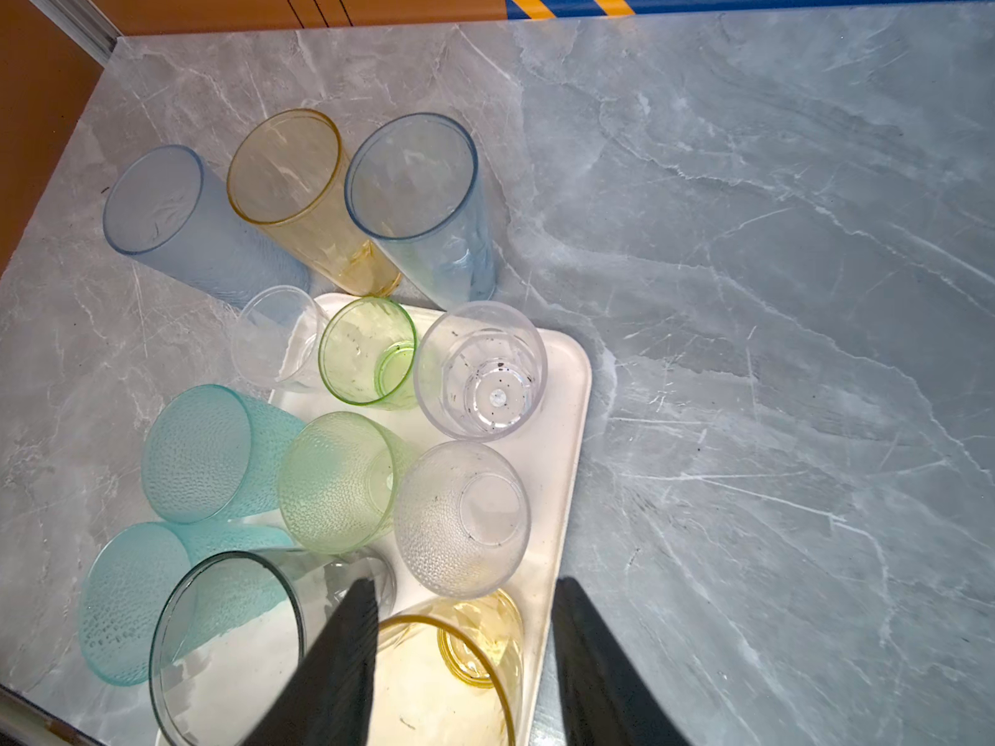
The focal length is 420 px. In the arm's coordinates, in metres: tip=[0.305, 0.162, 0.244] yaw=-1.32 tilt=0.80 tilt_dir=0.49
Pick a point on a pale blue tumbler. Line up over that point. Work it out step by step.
Pale blue tumbler: pixel (197, 239)
Spot straight below the gripper: (527, 543)
Gap right in the picture ≈ -0.216 m
Gap up in the picture ≈ 0.182 m
Picture right, in the arm's axes = (cos(yaw), sin(yaw)) = (cos(-1.32), sin(-1.32)) = (0.248, -0.969)
Picture up, in the arm's axes = (-sin(yaw), cos(yaw)) = (0.969, 0.248)
Move = gap right × picture right + gap up × picture up = -0.216 × (0.248, -0.969) + 0.182 × (0.969, 0.248) = (0.123, 0.254) m
New position = tip + move = (0.305, 0.162) + (0.123, 0.254) = (0.428, 0.416) m
Distance to move = √(0.123² + 0.254²) = 0.282 m
Lined up to begin with (within 0.02 m)? 0.282 ≥ 0.02, so no
